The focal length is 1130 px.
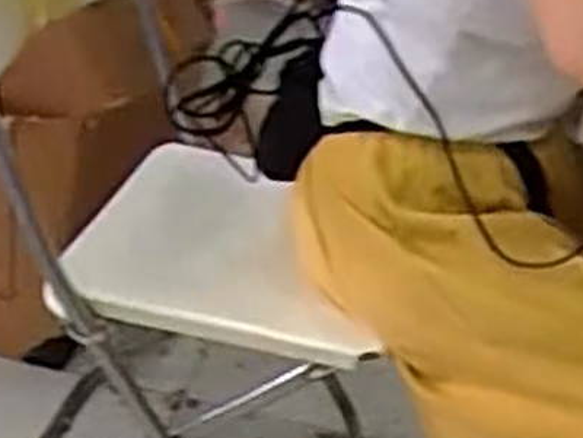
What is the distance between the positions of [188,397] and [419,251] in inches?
26.69

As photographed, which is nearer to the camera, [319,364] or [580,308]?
[580,308]

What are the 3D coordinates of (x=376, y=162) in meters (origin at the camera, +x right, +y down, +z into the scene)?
(0.084, -0.055, 1.103)

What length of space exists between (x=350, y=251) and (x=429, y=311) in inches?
3.99

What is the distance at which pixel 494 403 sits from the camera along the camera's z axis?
3.625ft

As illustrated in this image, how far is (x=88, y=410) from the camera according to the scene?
5.085ft

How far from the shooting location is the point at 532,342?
105.3 cm

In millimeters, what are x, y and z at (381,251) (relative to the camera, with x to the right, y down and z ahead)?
(88, 32, 1105)

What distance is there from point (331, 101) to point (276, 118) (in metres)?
0.167

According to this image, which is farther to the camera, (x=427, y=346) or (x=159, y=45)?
(x=159, y=45)

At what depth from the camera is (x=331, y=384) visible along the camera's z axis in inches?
59.45

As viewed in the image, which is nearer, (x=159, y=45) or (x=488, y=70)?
(x=488, y=70)

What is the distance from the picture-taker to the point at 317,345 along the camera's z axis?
113.2 cm

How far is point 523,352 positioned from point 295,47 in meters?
0.466

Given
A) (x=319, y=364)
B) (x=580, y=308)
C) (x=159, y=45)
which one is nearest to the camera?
(x=580, y=308)

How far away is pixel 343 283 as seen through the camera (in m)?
1.156

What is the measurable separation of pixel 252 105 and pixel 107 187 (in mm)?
359

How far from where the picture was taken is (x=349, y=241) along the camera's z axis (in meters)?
1.131

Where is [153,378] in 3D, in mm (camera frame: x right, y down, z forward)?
(-199, 231, 1648)

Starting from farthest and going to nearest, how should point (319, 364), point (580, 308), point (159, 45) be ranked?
point (159, 45) > point (319, 364) > point (580, 308)

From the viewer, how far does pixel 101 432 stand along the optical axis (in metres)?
1.530

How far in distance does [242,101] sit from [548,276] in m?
0.396

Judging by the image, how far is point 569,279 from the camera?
102.7 centimetres
